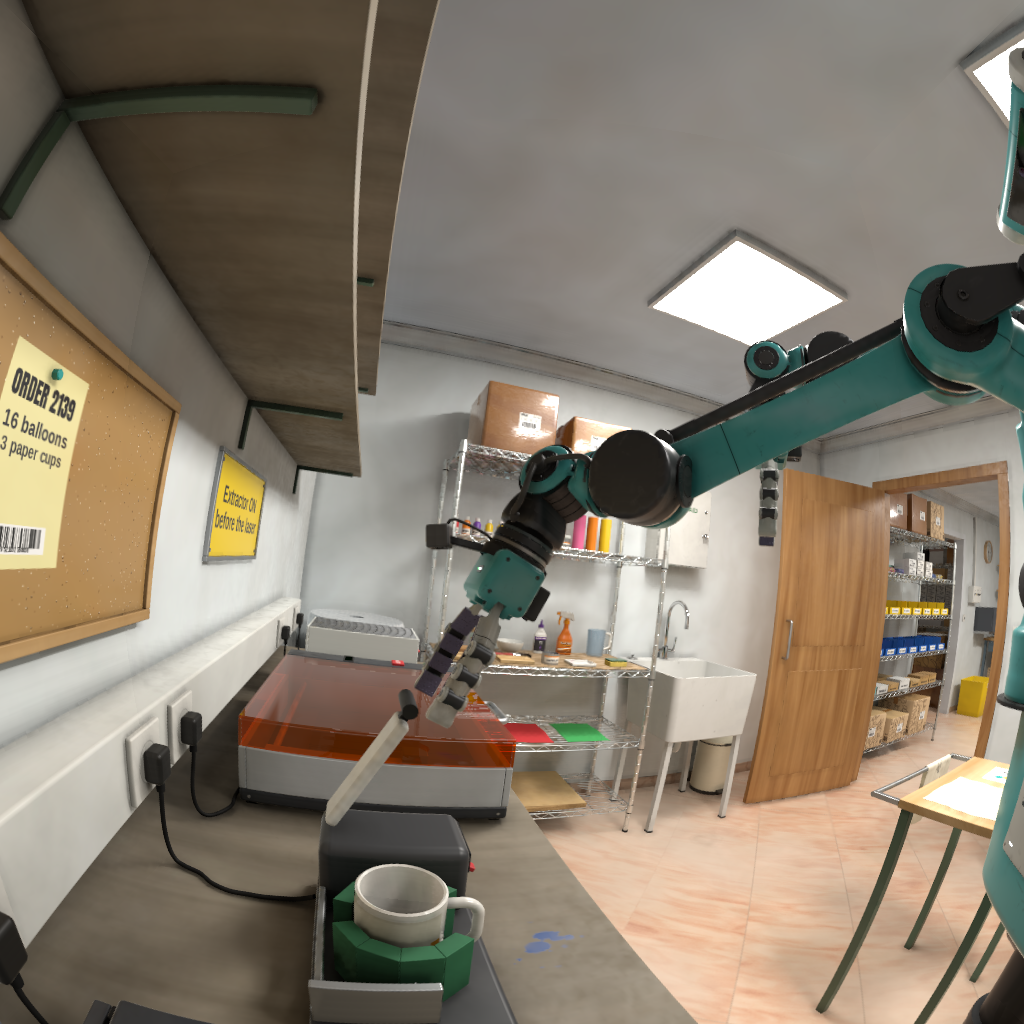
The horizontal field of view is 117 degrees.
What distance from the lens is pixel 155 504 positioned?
551 mm

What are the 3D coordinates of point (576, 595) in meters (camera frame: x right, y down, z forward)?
(0.356, 0.461, 2.724)

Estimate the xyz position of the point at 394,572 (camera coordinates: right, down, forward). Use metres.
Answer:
(-0.590, 0.304, 2.458)

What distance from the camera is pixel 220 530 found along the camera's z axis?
89.3 cm

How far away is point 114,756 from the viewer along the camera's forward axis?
1.113 feet

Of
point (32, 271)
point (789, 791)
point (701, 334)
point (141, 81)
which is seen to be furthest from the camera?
point (789, 791)

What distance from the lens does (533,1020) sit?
0.281 metres

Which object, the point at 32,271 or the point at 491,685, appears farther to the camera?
the point at 491,685

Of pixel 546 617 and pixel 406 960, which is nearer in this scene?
pixel 406 960

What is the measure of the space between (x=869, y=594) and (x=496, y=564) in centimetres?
323.7

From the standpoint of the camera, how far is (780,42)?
0.663 meters

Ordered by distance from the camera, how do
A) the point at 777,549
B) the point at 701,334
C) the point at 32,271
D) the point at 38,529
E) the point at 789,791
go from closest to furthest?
1. the point at 32,271
2. the point at 38,529
3. the point at 701,334
4. the point at 789,791
5. the point at 777,549

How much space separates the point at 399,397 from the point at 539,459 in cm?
220.0

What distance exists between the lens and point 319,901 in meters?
0.351

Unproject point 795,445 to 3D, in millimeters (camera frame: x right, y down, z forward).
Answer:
(247, -58, 386)

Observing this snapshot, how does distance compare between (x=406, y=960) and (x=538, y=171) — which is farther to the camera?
(x=538, y=171)

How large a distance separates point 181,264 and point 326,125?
0.990 feet

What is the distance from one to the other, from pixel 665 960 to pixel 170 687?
67.48 inches

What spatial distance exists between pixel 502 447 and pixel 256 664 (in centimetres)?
141.6

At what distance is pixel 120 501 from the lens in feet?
1.486

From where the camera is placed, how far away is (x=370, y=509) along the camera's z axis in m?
2.449

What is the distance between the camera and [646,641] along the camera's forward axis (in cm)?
282.9

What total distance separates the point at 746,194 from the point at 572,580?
2.067 meters
